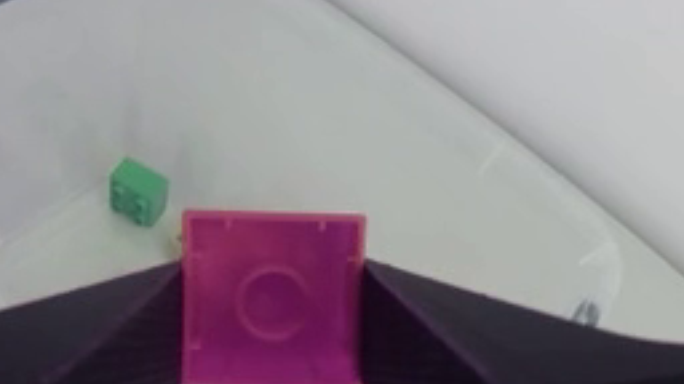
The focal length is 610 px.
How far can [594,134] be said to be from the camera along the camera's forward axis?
1.574ft

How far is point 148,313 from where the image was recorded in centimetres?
7.6

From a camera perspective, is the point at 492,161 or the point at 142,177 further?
the point at 142,177

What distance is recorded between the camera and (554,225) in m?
0.232

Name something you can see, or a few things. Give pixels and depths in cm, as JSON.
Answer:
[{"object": "square magenta brick", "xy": [271, 302], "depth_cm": 10.2}]

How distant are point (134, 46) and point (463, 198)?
0.647 ft

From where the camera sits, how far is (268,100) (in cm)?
29.1

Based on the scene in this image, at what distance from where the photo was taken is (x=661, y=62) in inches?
16.08

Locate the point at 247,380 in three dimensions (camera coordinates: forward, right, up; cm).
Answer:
(10.1, -1.6, -3.3)

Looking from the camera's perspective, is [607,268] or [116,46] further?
[116,46]

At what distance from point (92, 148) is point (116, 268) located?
0.246 ft

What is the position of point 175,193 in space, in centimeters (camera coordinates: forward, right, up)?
(37.5, -10.5, -0.2)

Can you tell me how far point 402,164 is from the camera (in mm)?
264

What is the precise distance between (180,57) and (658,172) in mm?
386

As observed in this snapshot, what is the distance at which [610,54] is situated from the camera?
0.433 m

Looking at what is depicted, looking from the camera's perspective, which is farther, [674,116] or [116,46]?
[674,116]

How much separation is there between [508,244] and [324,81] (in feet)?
0.351

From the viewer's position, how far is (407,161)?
0.262 meters
